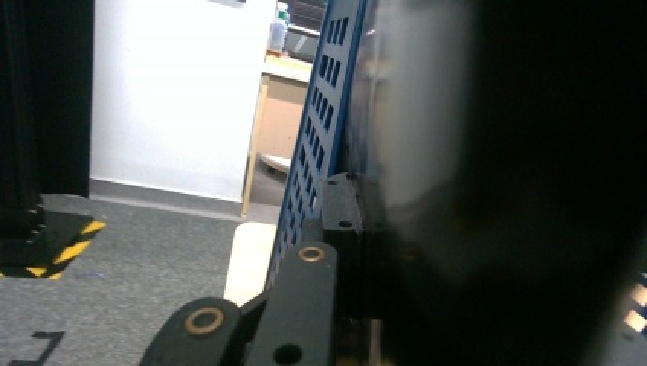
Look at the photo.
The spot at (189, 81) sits 131 centimeters from the camera.
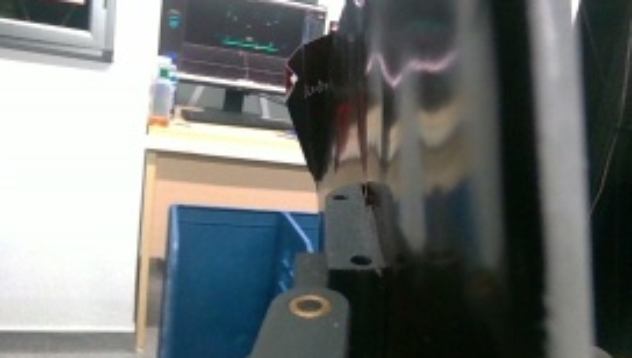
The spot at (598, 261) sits 166 centimeters from the camera.
